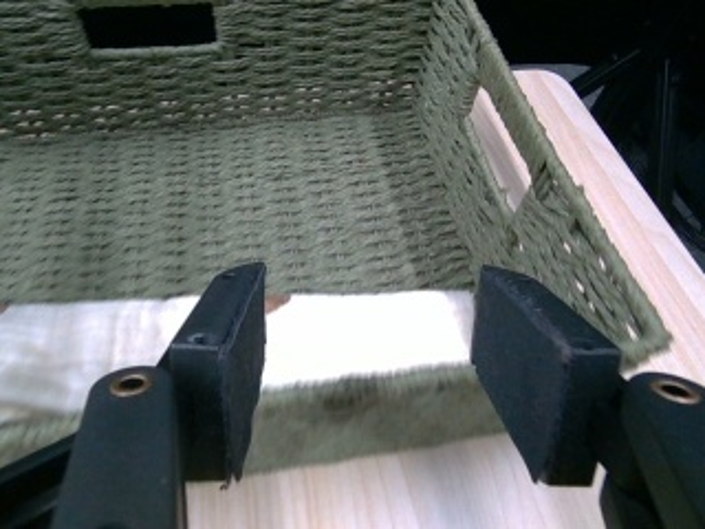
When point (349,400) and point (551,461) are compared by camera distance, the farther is point (349,400).
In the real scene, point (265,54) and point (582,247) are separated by 9.4 in, point to point.
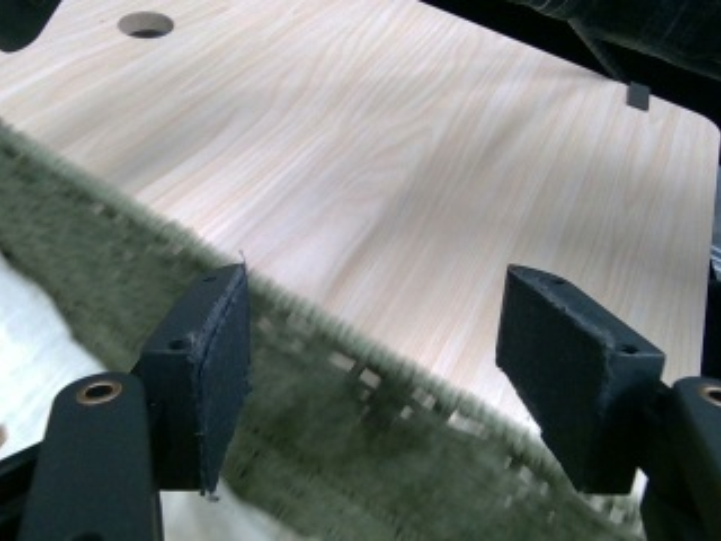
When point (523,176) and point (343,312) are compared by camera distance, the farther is point (523,176).
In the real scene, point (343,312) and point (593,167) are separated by 10.7 in, point to point.
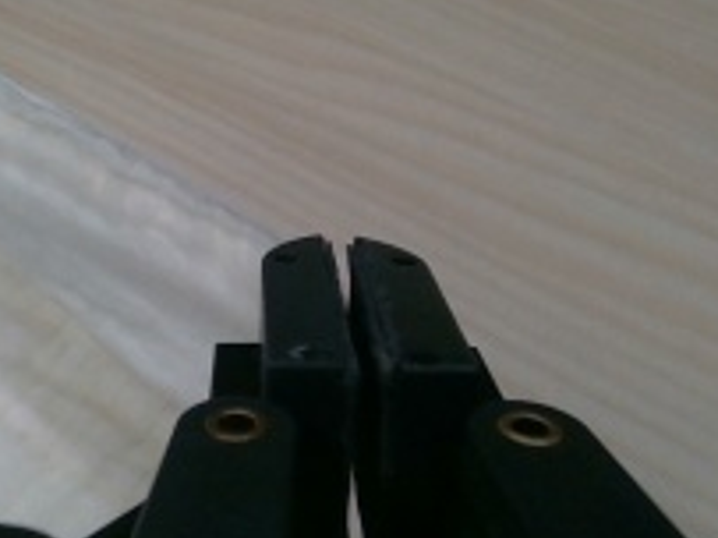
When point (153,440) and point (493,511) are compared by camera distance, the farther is point (153,440).
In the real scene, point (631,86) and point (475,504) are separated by 7.4 in, point to point.
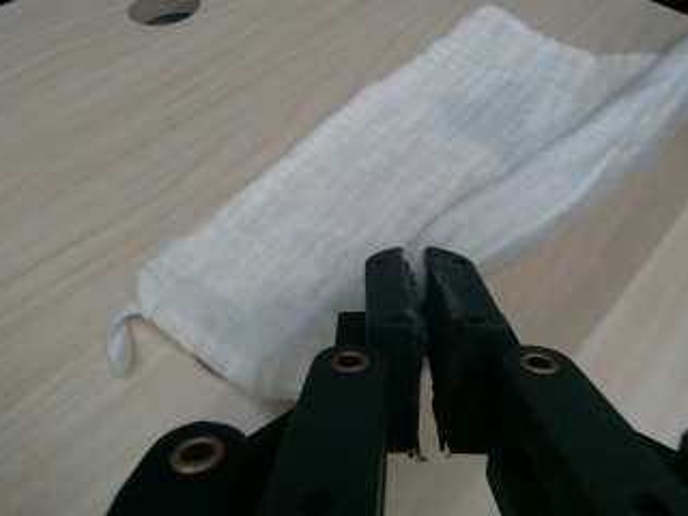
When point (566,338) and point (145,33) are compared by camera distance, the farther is point (145,33).
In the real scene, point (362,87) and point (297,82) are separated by 1.6 in, point to point.
